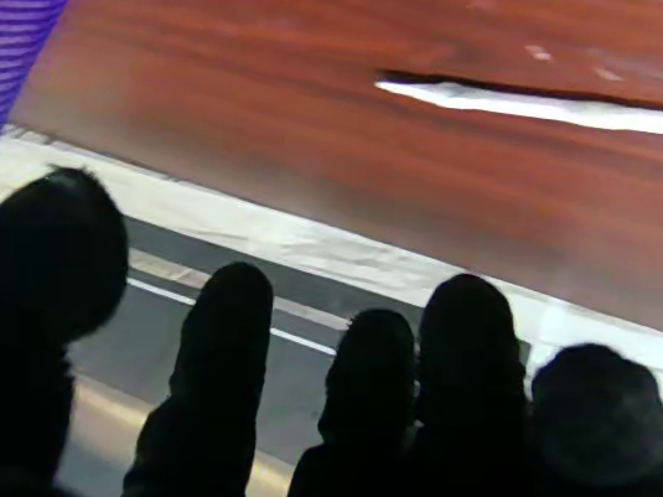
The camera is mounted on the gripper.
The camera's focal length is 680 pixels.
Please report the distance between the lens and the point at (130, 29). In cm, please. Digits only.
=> 27.5
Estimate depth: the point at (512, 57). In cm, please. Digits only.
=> 20.4
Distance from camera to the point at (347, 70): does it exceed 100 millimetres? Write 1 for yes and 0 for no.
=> 1
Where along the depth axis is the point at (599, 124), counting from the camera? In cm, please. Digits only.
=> 21.8
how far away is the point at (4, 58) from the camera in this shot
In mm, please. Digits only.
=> 191
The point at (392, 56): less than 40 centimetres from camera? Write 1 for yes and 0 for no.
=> 1
